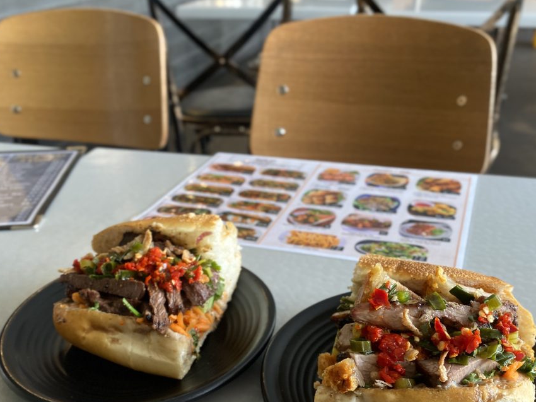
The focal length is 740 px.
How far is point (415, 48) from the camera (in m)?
1.066
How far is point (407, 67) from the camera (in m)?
1.077
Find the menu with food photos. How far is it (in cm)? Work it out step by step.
Location: (331, 207)
Edges: (140, 214), (469, 219)
Span in pixels = sqrt((469 - 140)^2 + (219 - 214)^2) = 329 px
Physical span ≈ 39.7 cm
Distance = focal length * physical span / span in pixels = 740 * 39.7 / 329 = 89.3 cm
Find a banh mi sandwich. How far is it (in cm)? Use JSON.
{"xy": [427, 357], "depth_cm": 53.0}
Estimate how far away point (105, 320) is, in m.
0.608
